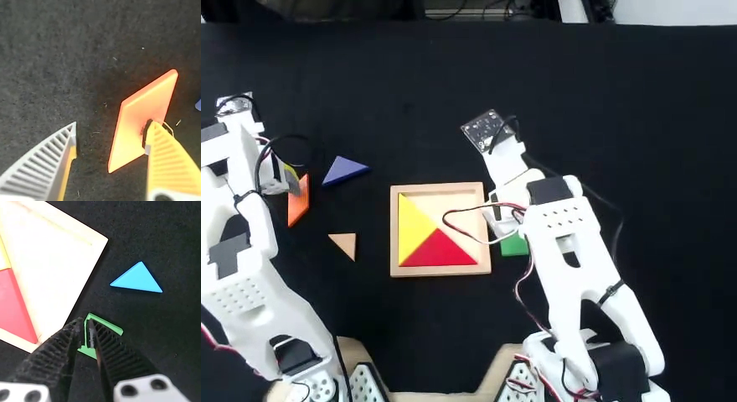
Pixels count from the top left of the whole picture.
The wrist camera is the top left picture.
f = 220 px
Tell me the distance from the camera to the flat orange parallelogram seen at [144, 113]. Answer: It's roughly 134 mm from the lens.
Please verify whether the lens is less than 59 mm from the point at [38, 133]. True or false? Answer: False
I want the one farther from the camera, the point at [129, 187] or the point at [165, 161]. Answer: I'd go with the point at [129, 187].
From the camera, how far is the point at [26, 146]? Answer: Depth: 148 mm.
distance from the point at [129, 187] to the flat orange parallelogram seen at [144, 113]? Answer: Just about 61 mm.
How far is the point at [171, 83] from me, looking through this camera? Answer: 127 mm from the camera.
